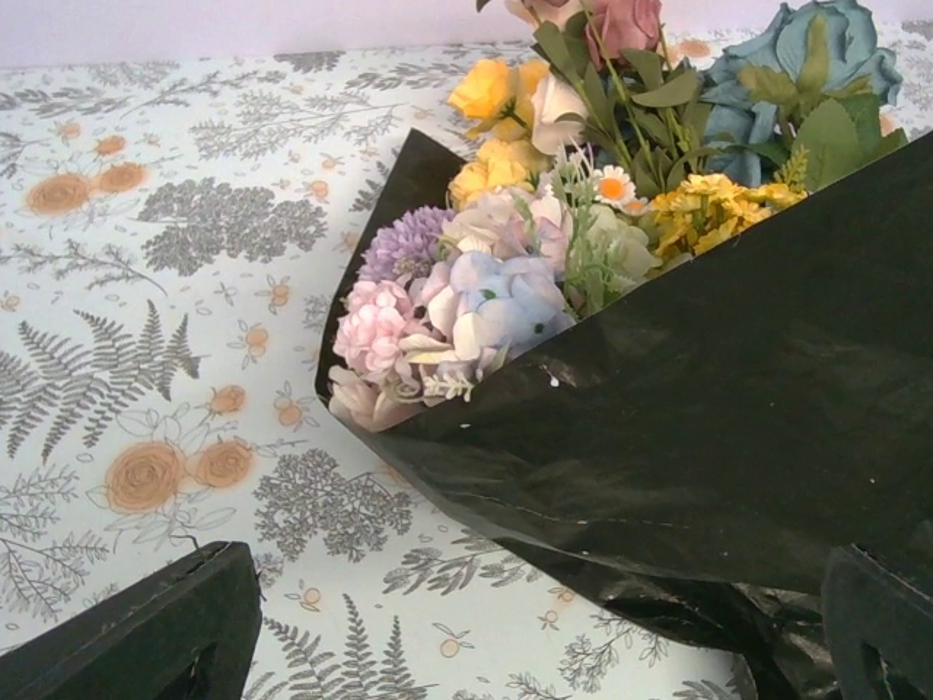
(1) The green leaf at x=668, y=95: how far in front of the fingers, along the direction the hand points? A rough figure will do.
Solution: 11 in.
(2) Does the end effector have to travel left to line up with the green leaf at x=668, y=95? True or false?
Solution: false
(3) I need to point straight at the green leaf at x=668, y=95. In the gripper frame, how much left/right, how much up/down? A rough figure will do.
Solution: 3 in right and 2 in up.
